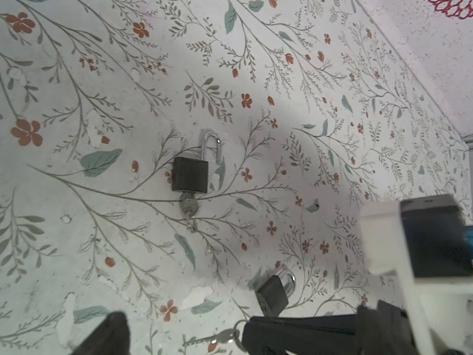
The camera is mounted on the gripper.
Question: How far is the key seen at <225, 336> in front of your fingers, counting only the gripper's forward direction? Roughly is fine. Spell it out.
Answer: twelve centimetres

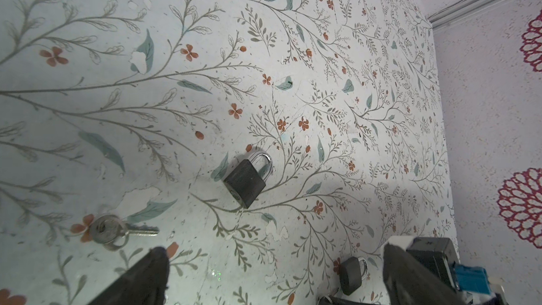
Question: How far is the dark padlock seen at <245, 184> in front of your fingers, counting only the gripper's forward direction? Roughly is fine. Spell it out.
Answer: nine centimetres

